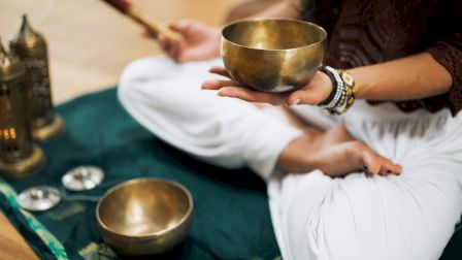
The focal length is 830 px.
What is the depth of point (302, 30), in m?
1.197
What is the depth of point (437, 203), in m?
1.156
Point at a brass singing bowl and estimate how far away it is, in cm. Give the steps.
Position in the image: (272, 53)
Opposite edges: (222, 53), (323, 53)
Apparent size = 323 − 222 = 101 px
Physical size ≈ 13.5 cm
Distance = focal length × physical size / apparent size = 830 × 13.5 / 101 = 110.9 cm
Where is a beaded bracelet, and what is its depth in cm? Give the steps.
Position in the image: (339, 91)
Opposite edges: (338, 69), (339, 114)
Apparent size = √((339 − 338)² + (114 − 69)²) = 45 px
Physical size ≈ 6.2 cm
Distance = focal length × physical size / apparent size = 830 × 6.2 / 45 = 114.4 cm
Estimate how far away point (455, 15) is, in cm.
118.5
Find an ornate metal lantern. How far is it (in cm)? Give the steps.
Position in the image: (37, 82)
Opposite edges: (23, 15), (50, 138)
Apparent size = √((50 − 23)² + (138 − 15)²) = 126 px
Physical size ≈ 22.7 cm
Distance = focal length × physical size / apparent size = 830 × 22.7 / 126 = 149.5 cm
